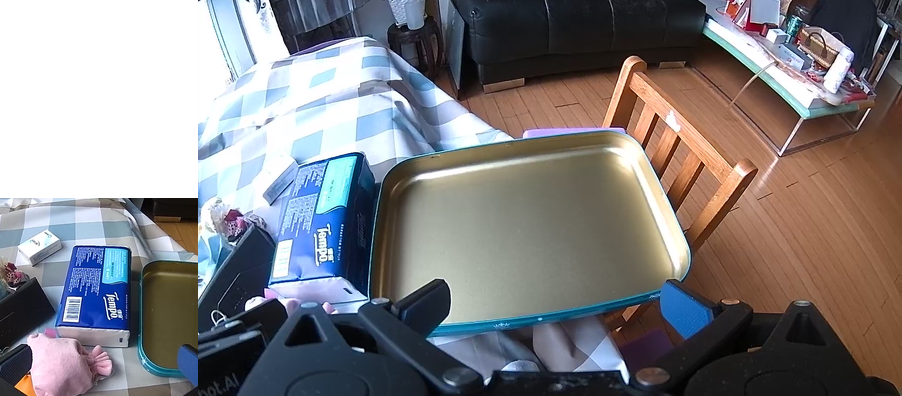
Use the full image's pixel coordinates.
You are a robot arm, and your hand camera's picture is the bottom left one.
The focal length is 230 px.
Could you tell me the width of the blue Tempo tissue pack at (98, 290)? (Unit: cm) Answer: approx. 10 cm
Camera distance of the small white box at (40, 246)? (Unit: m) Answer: approx. 0.43 m
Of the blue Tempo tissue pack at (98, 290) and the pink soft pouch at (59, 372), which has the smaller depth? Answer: the pink soft pouch
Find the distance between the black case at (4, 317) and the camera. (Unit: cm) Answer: approx. 31 cm
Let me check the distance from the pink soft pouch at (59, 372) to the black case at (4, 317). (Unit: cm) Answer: approx. 13 cm
